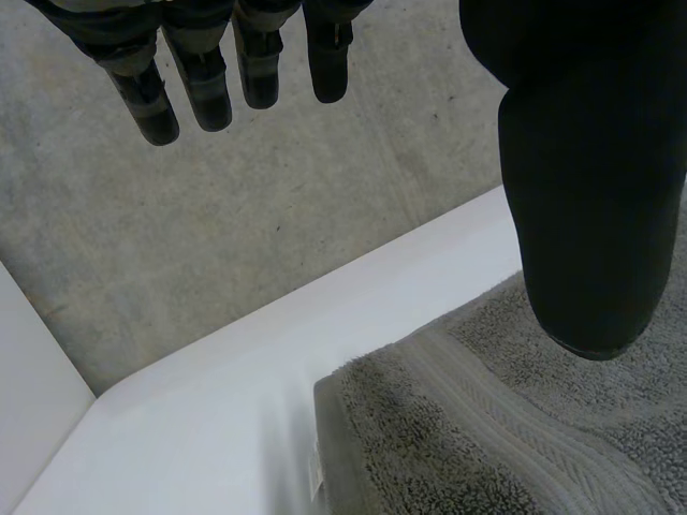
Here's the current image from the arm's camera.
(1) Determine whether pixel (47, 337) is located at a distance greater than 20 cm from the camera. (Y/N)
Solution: Y
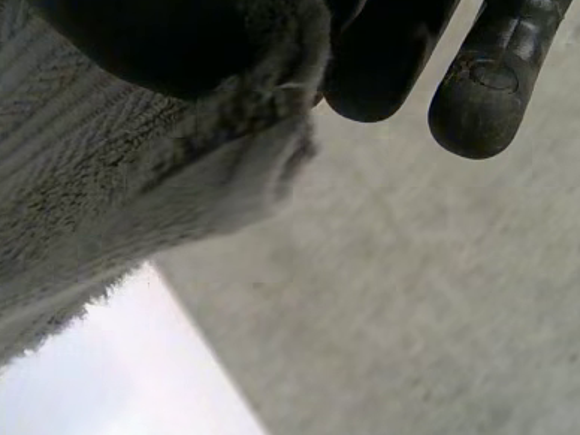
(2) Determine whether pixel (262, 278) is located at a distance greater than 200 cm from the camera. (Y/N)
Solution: N
